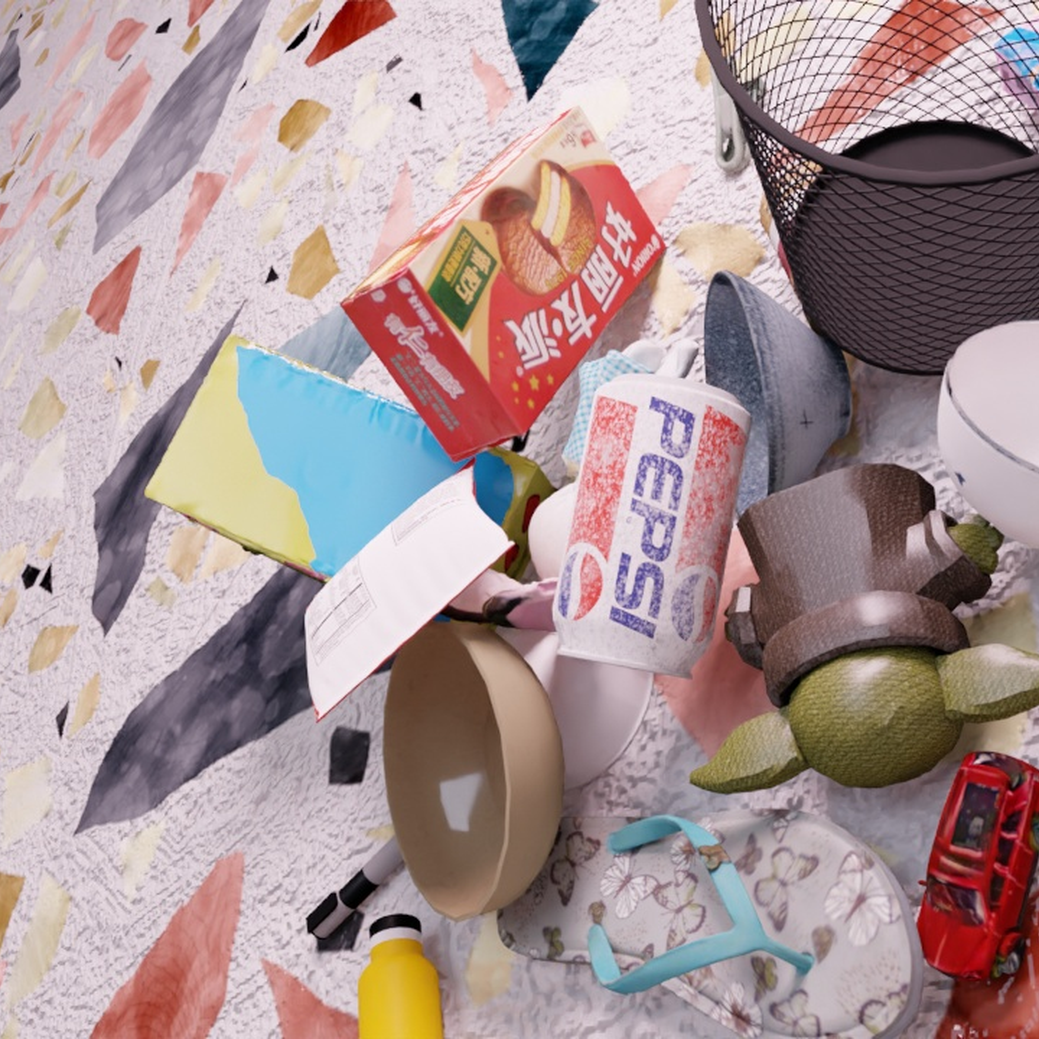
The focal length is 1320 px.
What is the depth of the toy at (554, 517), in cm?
73.7
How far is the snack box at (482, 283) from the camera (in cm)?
80.1
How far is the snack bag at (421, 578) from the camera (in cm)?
69.8
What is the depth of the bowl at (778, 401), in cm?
69.5
